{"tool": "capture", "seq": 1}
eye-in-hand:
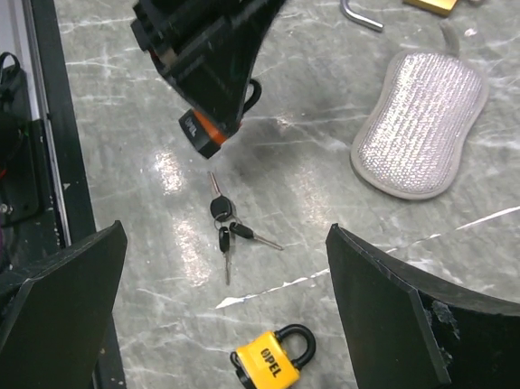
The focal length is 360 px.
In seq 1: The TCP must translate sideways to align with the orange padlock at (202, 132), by 2.4cm to the left.
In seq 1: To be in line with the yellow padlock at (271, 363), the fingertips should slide 3.3cm to the right.
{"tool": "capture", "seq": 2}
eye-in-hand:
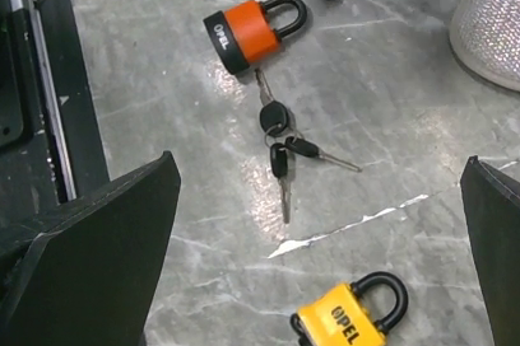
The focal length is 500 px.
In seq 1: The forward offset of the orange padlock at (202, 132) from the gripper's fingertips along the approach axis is 13.5cm.
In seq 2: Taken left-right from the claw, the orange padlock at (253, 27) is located 5.5cm to the left.
